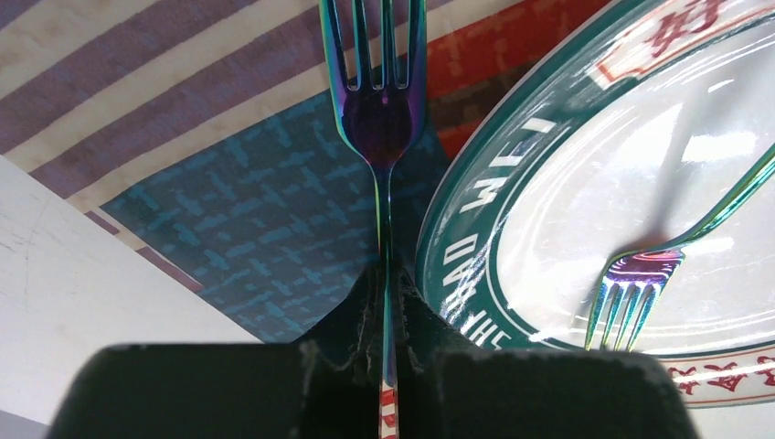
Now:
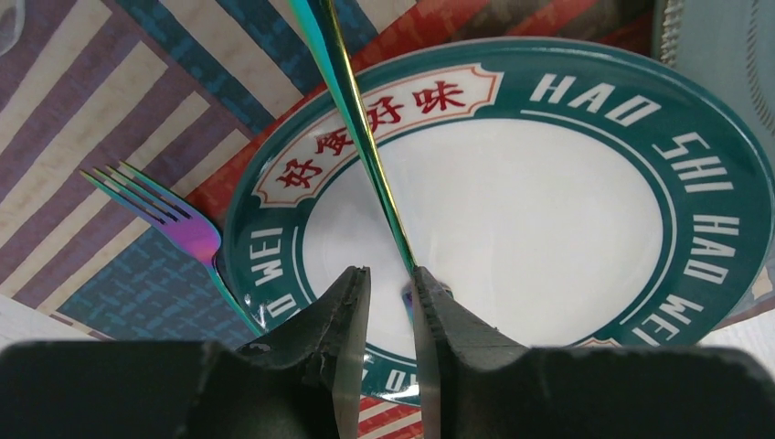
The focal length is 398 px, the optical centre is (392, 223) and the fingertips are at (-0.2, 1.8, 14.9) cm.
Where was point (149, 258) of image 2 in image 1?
[289, 147]
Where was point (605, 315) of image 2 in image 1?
out of view
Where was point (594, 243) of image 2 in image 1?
out of view
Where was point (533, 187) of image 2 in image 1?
out of view
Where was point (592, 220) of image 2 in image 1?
out of view
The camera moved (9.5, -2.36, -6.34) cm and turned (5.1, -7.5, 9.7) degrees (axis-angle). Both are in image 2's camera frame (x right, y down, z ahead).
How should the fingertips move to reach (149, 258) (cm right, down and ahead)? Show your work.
Same point in image 1: (289, 147)
Lens distortion: small
Without the rotation = (289, 147) rotated by (-5.1, 7.5, -9.7) degrees = (336, 198)
Parallax in x = 336 − 149 = 187 px
Pixels from centre = 336 − 392 = -56 px
Depth = (focal length × move right − pixels from centre × move ahead) ÷ parallax = (398 × 9.5 − (-56) × (-6.34)) ÷ 187 = (3781 − 355.04) ÷ 187 = 3425.96 ÷ 187 = 18.3 cm
Right of the camera = (x − centre x) × depth ÷ focal length = (149 − 392) × 18.3 ÷ 398 = -11.2 cm
Down from the camera = (y − centre y) × depth ÷ focal length = (258 − 223) × 18.3 ÷ 398 = 1.6 cm
Offset = (right, down, depth) − fingertips = (-11.2, 1.6, 18.3) − (-0.2, 1.8, 14.9) = (-11.0, -0.2, 3.4) cm
Would the fingertips close on that exact spot? no
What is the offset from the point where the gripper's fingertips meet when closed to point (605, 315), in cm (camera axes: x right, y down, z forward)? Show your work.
Same point in image 1: out of view, so can't triangulate
Depth by eye ≈ 18.6 cm
Right of the camera = (x − centre x) × depth ÷ focal length = (605 − 392) × 18.6 ÷ 398 = 10.0 cm
Down from the camera = (y − centre y) × depth ÷ focal length = (315 − 223) × 18.6 ÷ 398 = 4.3 cm
Offset = (right, down, depth) − fingertips = (10.0, 4.3, 18.6) − (-0.2, 1.8, 14.9) = (10.2, 2.5, 3.7) cm
Would the fingertips close on that exact spot? no
